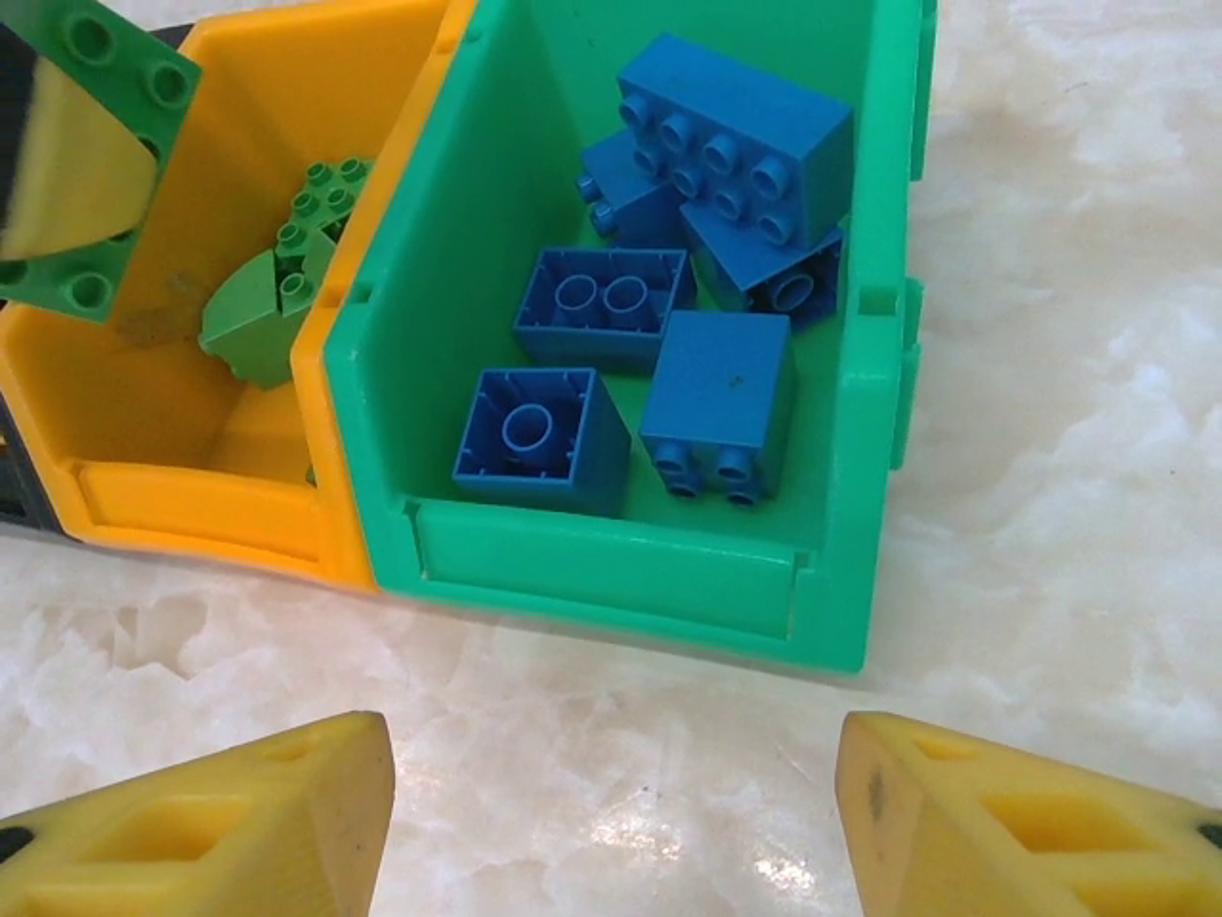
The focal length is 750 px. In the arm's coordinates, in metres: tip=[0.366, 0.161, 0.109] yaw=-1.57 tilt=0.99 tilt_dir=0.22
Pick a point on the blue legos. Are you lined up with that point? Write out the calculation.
Blue legos: pixel (736, 144)
Going straight down, the gripper lands at: (744, 812)
Offset right in the picture: about 0.021 m
Offset up in the picture: about 0.144 m
Picture right, in the arm's axes = (cos(yaw), sin(yaw)) = (cos(-1.57), sin(-1.57)) = (0.001, -1.000)
Picture up, in the arm's axes = (-sin(yaw), cos(yaw)) = (1.000, 0.001)
Move = offset right * picture right + offset up * picture up = 0.021 * (0.001, -1.000) + 0.144 * (1.000, 0.001) = (0.144, -0.021) m
New position = tip + move = (0.366, 0.161) + (0.144, -0.021) = (0.510, 0.140) m
Length of the move = sqrt(0.144^2 + (-0.021)^2) = 0.146 m
Lined up (within 0.02 m)? 0.146 >= 0.02, so no
